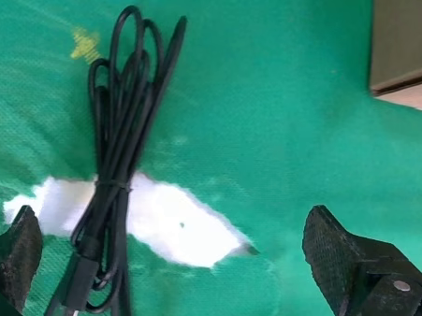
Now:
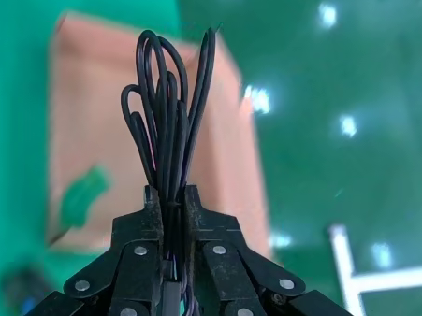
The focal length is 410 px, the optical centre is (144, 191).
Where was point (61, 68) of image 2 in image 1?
out of view
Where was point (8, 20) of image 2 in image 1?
out of view
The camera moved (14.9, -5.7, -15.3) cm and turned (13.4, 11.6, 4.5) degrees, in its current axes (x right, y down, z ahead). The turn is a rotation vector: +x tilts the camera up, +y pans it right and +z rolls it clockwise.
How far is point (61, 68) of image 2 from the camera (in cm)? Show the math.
In image 1: out of view, so can't triangulate
Depth by eye ≈ 47.9 cm
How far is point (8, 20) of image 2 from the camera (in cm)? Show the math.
In image 1: out of view, so can't triangulate
Depth by eye ≈ 46.6 cm
